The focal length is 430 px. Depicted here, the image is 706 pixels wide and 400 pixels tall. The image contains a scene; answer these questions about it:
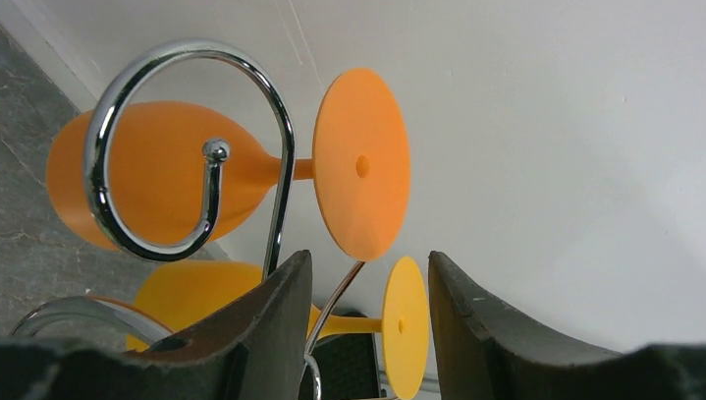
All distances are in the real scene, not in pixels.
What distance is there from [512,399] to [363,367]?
65.2cm

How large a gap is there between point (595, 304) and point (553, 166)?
0.24 meters

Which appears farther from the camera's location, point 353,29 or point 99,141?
point 353,29

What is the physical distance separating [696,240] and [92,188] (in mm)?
486

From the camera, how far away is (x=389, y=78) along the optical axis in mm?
340

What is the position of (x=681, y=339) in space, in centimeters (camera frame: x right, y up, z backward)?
(42.1, -17.8, -50.9)

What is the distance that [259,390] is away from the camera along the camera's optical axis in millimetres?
80

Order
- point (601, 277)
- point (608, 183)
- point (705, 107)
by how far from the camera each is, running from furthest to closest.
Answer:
1. point (601, 277)
2. point (608, 183)
3. point (705, 107)

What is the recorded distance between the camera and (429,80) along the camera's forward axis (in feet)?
1.09

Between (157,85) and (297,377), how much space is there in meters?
0.37

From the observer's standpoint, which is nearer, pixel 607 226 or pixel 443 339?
pixel 443 339

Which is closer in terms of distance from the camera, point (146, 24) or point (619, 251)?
point (146, 24)

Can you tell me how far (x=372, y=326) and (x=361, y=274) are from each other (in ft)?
1.17

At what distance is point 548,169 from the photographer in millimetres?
368

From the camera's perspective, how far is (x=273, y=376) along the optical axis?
0.300 feet

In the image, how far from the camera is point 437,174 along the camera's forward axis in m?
0.41

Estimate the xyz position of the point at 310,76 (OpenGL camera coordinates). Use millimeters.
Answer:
(-35, 103, -359)

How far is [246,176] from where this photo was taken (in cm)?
19.6

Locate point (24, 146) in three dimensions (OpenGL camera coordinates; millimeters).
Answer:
(-276, 44, -372)

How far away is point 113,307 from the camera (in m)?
0.17

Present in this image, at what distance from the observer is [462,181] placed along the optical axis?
0.41 metres

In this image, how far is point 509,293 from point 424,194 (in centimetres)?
20.4

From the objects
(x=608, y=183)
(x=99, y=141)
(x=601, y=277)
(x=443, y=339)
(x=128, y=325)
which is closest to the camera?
(x=99, y=141)
